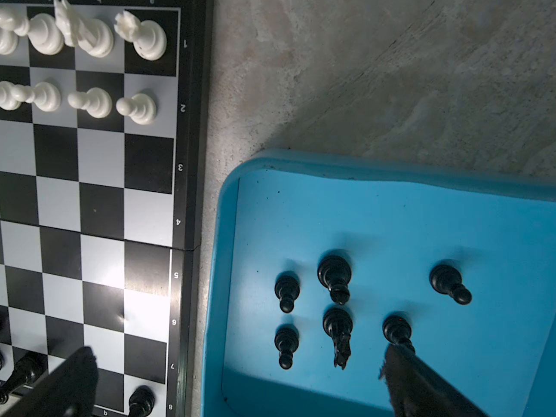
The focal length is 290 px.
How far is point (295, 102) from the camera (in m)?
0.169
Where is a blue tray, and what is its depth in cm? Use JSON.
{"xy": [535, 350], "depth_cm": 16.6}
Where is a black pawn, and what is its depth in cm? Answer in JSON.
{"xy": [446, 278], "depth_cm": 16.0}
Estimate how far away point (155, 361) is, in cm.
20.1
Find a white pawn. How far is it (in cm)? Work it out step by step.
Position in the image: (94, 101)
Edges: (74, 92), (111, 109)
Size in the image = √((111 − 74)² + (109 − 92)²) = 41 px
Actual size ≈ 2.1 cm
Distance = focal length × actual size / size in the image = 290 × 2.1 / 41 = 14.9 cm
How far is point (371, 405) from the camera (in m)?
0.192
